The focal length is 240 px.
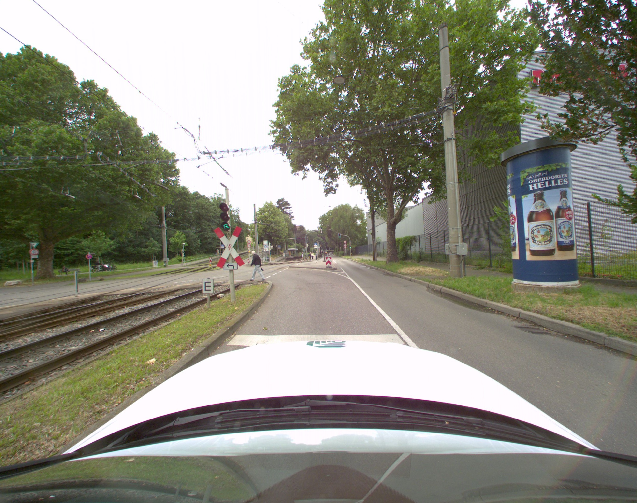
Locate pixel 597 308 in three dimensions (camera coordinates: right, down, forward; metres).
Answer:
(5.38, 1.13, 4.67)

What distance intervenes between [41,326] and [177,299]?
11.9 ft

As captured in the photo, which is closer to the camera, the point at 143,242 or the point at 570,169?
the point at 570,169

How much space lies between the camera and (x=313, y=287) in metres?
10.4

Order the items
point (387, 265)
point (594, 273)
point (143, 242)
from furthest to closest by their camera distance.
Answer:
point (143, 242) > point (387, 265) > point (594, 273)

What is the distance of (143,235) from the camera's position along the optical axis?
52.9m

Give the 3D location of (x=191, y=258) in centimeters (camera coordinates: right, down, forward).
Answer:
(-2975, 200, 5401)

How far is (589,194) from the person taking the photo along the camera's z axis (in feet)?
13.2

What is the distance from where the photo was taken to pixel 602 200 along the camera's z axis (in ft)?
12.9

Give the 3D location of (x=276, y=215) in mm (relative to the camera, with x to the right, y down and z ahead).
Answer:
(-11920, -8705, 60495)

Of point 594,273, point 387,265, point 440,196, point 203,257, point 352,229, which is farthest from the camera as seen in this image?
point 352,229

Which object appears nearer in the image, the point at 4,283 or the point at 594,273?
the point at 594,273

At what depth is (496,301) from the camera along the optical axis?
6369mm

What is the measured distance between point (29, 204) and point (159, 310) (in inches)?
934

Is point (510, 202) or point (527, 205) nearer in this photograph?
point (527, 205)

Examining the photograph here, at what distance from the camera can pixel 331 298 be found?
785cm

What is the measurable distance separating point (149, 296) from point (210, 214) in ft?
210

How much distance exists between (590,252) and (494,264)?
4.79 metres

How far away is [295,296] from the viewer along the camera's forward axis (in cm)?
829

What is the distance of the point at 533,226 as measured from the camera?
6596mm

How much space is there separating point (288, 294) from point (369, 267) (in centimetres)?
1708

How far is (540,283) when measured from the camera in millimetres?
6515

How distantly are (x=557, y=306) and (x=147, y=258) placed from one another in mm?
64622
